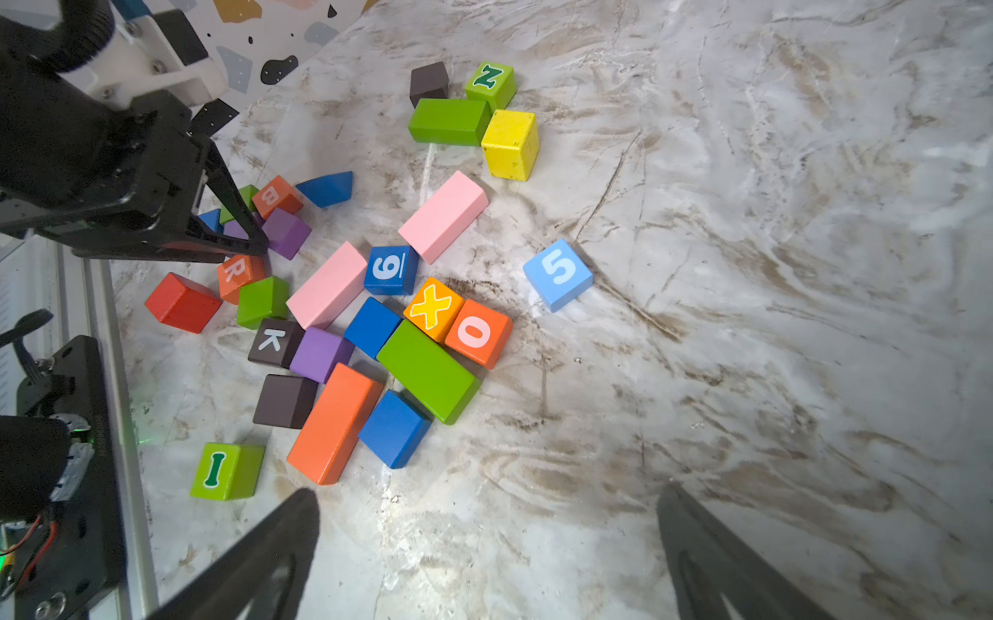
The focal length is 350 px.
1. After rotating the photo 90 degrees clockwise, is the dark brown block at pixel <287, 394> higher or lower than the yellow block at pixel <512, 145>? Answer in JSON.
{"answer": "higher"}
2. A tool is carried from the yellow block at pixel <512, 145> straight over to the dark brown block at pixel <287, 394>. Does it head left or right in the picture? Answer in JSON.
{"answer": "left"}
